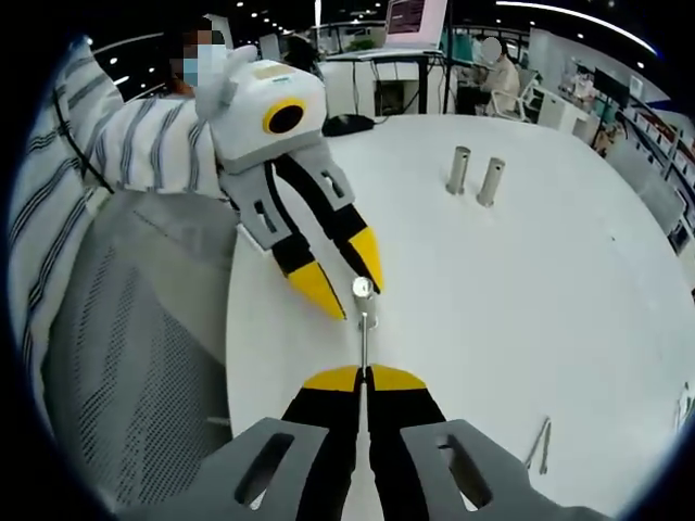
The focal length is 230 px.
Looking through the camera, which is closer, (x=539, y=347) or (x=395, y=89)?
(x=539, y=347)

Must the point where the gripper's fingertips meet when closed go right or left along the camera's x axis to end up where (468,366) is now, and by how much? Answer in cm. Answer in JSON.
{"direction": "right", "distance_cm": 8.4}

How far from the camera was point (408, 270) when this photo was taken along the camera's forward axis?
0.708ft

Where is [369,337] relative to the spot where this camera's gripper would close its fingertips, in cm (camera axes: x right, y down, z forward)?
(0.4, -0.3, 5.6)

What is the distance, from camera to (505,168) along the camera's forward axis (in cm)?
31.8

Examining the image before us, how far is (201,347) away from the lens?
0.602ft

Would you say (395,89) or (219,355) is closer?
(219,355)

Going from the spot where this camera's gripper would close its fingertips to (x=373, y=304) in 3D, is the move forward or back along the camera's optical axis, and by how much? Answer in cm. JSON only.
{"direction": "forward", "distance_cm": 2.5}

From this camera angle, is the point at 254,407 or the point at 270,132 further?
the point at 254,407

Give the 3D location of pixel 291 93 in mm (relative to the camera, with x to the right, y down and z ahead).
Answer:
(-36, -92, 94)

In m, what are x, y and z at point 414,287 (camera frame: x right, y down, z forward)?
(0.050, 0.020, 0.205)

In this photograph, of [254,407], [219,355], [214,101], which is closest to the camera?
[214,101]

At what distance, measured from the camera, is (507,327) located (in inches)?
6.72

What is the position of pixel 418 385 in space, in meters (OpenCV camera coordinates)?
(0.025, 0.050, 0.084)

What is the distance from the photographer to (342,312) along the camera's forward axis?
0.157 m

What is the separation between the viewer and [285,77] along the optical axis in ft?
0.293

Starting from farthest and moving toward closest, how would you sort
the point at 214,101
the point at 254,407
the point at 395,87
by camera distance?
1. the point at 395,87
2. the point at 254,407
3. the point at 214,101

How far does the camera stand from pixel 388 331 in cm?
18.3

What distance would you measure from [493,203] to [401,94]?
2177mm

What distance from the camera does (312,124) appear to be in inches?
5.08

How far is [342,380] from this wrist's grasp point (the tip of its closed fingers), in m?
0.039

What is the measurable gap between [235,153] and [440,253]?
0.201 meters

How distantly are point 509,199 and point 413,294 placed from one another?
21.8 cm

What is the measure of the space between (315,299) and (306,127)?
0.115 metres

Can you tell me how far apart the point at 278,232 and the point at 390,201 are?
172 mm

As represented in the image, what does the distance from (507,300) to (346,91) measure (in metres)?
1.993

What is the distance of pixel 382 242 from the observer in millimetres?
239
